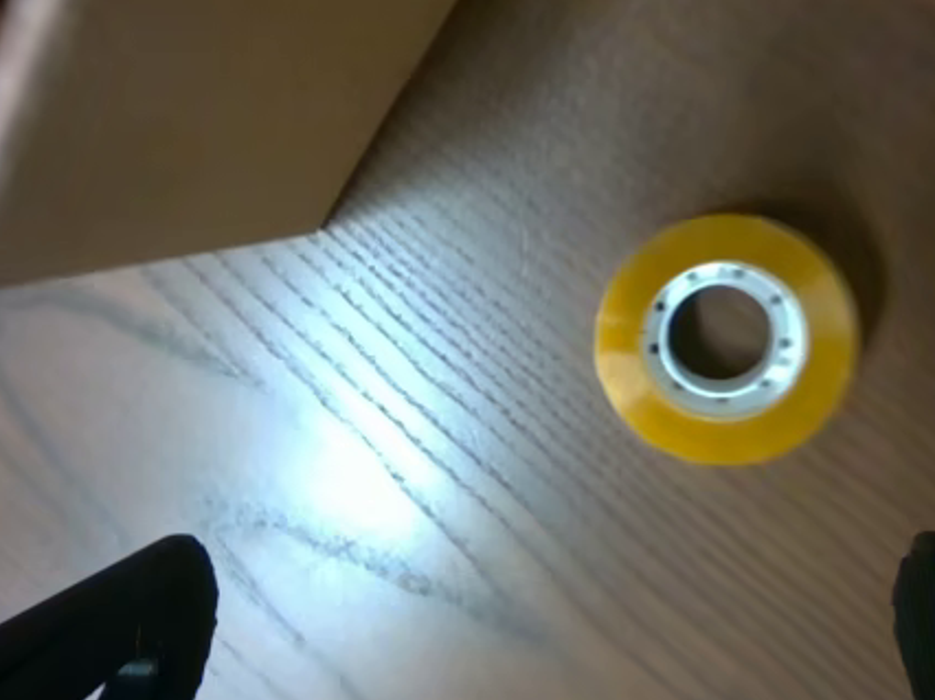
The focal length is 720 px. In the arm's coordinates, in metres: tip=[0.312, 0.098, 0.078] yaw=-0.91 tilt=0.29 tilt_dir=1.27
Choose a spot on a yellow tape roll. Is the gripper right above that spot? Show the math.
Yellow tape roll: pixel (723, 422)
Going straight down, the gripper lands at: (606, 400)
Offset right in the picture ≈ 0.028 m
Offset up in the picture ≈ 0.002 m
Picture right, in the arm's axes = (cos(yaw), sin(yaw)) = (cos(-0.91), sin(-0.91)) = (0.614, -0.790)
Picture up, in the arm's axes = (-sin(yaw), cos(yaw)) = (0.790, 0.614)
Move = offset right × picture right + offset up × picture up = 0.028 × (0.614, -0.790) + 0.002 × (0.790, 0.614) = (0.019, -0.021) m
New position = tip + move = (0.312, 0.098) + (0.019, -0.021) = (0.331, 0.077) m
Distance to move = √(0.019² + (-0.021)²) = 0.028 m
Lined up (within 0.02 m)? 0.028 ≥ 0.02, so no
